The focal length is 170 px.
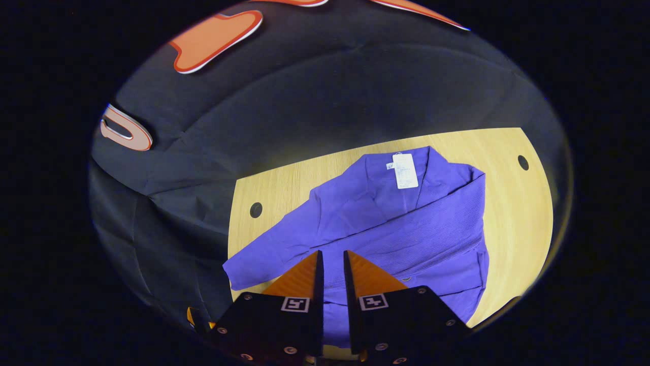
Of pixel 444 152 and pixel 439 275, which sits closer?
pixel 439 275

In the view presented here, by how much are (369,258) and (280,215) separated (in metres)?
0.273

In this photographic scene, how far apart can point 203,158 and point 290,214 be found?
0.289 m

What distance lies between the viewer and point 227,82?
0.140 m

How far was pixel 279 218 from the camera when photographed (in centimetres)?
44.1

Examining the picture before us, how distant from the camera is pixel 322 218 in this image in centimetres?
38.7

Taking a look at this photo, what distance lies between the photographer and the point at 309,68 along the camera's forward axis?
0.499 feet

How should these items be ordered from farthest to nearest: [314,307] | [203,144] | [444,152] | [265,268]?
1. [265,268]
2. [444,152]
3. [203,144]
4. [314,307]

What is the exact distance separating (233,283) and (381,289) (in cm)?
55.0

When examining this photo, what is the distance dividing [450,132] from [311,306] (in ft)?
1.705

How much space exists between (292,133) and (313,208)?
0.688ft

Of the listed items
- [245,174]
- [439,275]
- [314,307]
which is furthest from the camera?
[245,174]

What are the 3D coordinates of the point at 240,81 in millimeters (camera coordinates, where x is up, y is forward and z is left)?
(158, 147, 112)

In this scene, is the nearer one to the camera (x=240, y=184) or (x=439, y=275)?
(x=439, y=275)

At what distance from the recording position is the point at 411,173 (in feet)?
1.113

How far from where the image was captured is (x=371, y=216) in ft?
1.102

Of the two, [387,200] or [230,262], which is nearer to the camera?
[387,200]

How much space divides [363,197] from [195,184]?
0.598 meters

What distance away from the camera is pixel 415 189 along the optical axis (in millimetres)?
323

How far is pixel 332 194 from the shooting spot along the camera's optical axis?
1.281 feet

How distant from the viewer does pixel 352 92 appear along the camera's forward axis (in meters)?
0.207

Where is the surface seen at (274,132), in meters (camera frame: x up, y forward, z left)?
(0.124, 0.296, 0.102)

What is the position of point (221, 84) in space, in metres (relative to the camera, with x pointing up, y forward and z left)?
(0.156, 0.139, 0.140)
